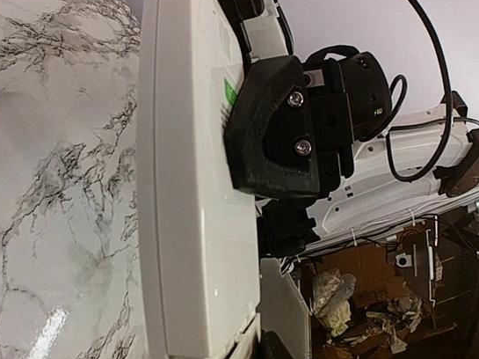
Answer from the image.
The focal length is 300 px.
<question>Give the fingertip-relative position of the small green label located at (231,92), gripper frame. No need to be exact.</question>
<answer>right: 0 inches / up: 3 inches / forward: 1 inch</answer>
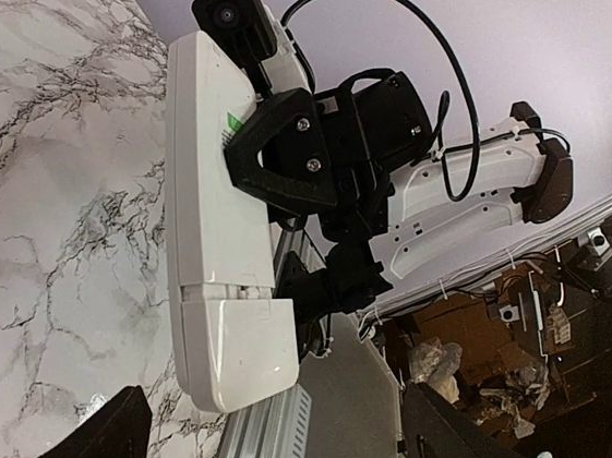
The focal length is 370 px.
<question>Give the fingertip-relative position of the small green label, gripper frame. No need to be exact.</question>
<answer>left: 1 inch / up: 2 inches / forward: 3 inches</answer>
